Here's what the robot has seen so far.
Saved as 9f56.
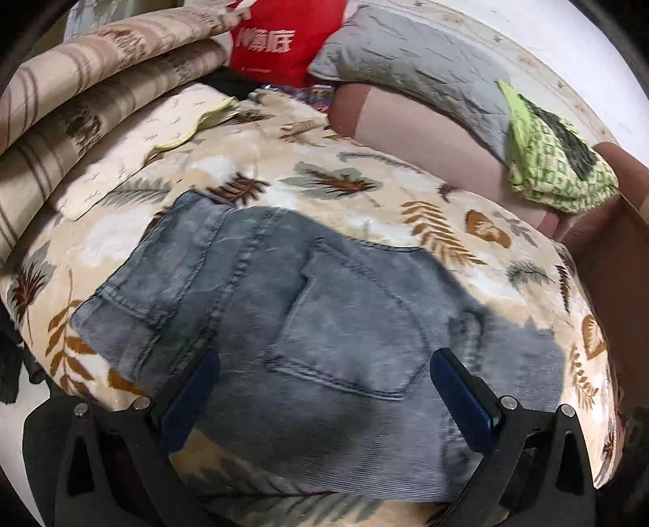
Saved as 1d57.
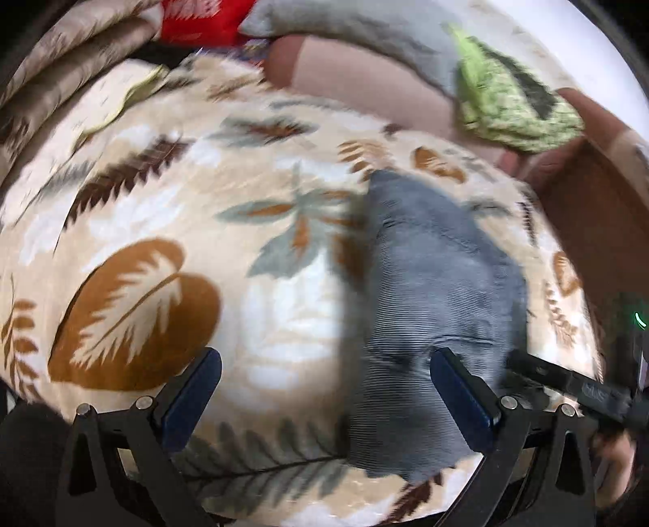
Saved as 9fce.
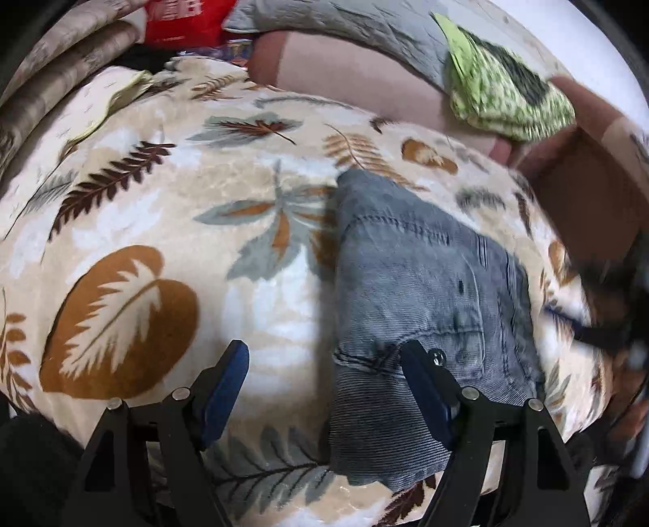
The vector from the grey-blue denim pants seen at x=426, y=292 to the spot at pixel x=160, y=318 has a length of 18.0 centimetres.
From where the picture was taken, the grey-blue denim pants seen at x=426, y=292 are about 15.5 centimetres away.
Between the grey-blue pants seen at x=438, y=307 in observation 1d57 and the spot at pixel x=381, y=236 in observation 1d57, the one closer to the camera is the grey-blue pants seen at x=438, y=307 in observation 1d57.
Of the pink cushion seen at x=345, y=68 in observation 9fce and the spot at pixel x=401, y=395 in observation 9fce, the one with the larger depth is the pink cushion seen at x=345, y=68 in observation 9fce.
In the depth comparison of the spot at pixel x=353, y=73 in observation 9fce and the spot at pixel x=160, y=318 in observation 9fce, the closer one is the spot at pixel x=160, y=318 in observation 9fce.
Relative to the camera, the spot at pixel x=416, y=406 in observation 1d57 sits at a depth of 11.4 centimetres.
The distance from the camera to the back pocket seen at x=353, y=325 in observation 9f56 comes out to 19.8 centimetres.
